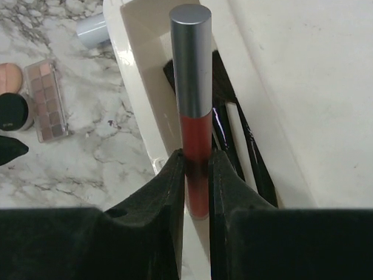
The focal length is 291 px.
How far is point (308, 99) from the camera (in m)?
0.161
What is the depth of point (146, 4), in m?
0.211
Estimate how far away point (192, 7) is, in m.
0.090
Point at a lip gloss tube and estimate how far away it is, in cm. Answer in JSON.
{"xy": [192, 87], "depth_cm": 10.1}
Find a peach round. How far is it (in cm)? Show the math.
Pixel: (5, 75)
Edge pixels: (7, 63), (7, 92)
Span in the image = 92 − 63 = 29 px
Actual span ≈ 4.9 cm
Depth = focal length × actual span ÷ span in the image = 291 × 4.9 ÷ 29 = 49.2 cm
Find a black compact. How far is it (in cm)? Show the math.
Pixel: (9, 112)
Edge pixels: (11, 93), (11, 130)
Span in the image = 130 − 93 = 37 px
Actual span ≈ 5.9 cm
Depth = focal length × actual span ÷ span in the image = 291 × 5.9 ÷ 37 = 46.4 cm
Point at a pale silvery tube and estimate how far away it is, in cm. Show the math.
Pixel: (94, 27)
Edge pixels: (88, 18), (97, 46)
Span in the image = √((97 − 88)² + (46 − 18)²) = 29 px
Actual span ≈ 4.1 cm
Depth = focal length × actual span ÷ span in the image = 291 × 4.1 ÷ 29 = 41.1 cm
